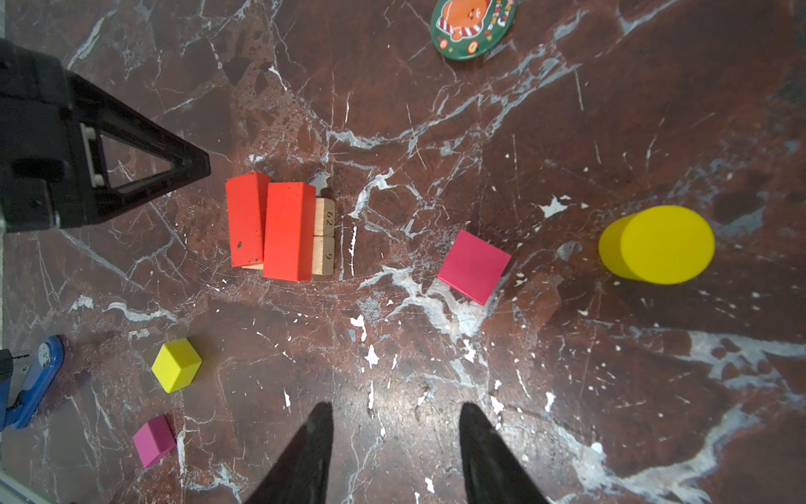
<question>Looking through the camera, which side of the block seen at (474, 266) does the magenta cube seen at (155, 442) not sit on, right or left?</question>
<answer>right</answer>
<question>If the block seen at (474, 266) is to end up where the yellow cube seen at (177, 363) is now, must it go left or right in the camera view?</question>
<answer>left</answer>
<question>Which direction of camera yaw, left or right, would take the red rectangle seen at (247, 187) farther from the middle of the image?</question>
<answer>right</answer>
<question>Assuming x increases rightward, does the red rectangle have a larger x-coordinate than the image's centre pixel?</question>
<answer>no</answer>
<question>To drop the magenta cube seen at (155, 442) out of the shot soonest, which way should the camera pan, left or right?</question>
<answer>right</answer>
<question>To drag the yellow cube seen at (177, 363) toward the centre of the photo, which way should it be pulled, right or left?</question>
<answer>right</answer>
